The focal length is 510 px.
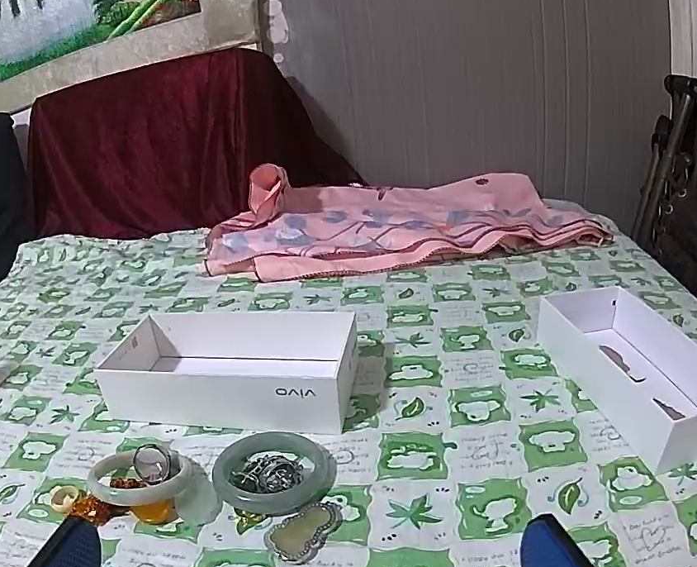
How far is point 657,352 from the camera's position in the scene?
373 millimetres

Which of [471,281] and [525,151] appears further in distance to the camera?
[525,151]

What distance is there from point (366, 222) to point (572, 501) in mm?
487

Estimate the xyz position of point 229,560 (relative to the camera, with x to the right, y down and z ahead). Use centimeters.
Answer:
(-6.2, 14.5, 23.5)

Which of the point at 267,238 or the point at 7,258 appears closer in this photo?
the point at 267,238

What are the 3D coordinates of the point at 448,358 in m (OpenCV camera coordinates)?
(0.083, 0.060, 0.410)

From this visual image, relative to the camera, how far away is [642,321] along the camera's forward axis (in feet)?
1.288

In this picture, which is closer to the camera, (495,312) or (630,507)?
(630,507)

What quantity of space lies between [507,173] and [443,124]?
5.92 inches

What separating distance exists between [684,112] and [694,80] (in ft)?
0.217

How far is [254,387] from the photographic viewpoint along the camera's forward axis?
322 millimetres

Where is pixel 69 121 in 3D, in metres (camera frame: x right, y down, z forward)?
(-0.463, -0.299, 0.750)

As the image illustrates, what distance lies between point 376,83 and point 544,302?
2.084 ft

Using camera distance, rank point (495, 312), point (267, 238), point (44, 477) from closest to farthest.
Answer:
point (44, 477) < point (495, 312) < point (267, 238)

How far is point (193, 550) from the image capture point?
0.241 meters

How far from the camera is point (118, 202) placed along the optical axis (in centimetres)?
79.4

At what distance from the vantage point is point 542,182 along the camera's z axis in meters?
0.929

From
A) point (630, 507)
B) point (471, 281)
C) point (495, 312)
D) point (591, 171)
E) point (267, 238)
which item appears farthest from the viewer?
point (591, 171)

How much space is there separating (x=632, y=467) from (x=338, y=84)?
820 mm

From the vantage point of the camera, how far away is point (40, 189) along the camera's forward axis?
795 millimetres

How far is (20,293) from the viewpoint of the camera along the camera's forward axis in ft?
2.078

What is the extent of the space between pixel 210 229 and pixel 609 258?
1.898 ft

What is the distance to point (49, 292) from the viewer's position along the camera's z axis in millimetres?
630
